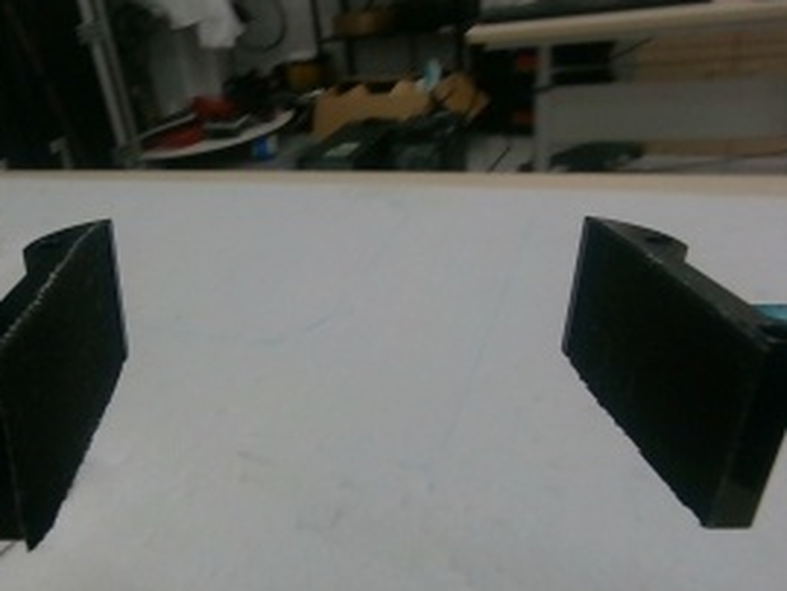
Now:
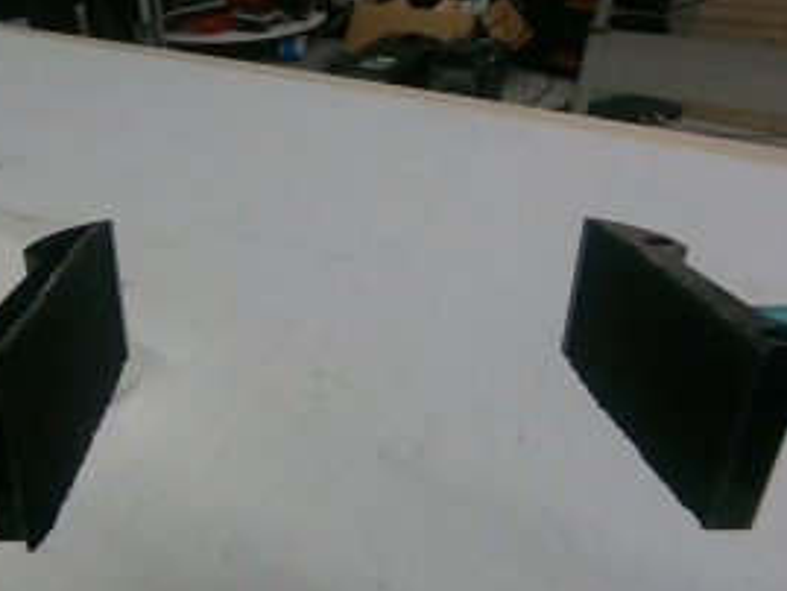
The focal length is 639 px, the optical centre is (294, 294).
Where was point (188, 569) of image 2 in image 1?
out of view
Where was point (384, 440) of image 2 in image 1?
[303, 510]
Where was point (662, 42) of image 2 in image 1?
[606, 90]
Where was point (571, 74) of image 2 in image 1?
[529, 132]
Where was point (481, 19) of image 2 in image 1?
[435, 94]
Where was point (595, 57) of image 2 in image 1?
[545, 113]
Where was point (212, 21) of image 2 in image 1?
[185, 135]
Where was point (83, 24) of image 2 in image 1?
[65, 157]
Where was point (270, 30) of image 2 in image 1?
[240, 135]
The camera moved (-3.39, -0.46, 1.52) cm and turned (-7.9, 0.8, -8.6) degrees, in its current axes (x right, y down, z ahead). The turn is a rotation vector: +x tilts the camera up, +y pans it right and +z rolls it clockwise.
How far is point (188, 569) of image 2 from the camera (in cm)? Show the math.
Match in image 1: out of view, so can't triangulate
Estimated depth ≈ 15.3 cm
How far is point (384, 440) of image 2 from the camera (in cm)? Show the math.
Match in image 1: (303, 510)
Lens distortion: small
Corrected for the turn = (303, 510) rotated by (7.9, -0.8, 8.6) degrees = (269, 414)
Disparity in x = 269 - 384 = -115 px
Pixels from centre = 269 - 294 = -25 px
Depth = (focal length × move right - pixels from centre × move ahead) / disparity = (639 × (-3.39) - (-25) × 1.52) / (-115) = (-2166.21 - (-38)) / (-115) = -2128.21 / (-115) = 18.5 cm
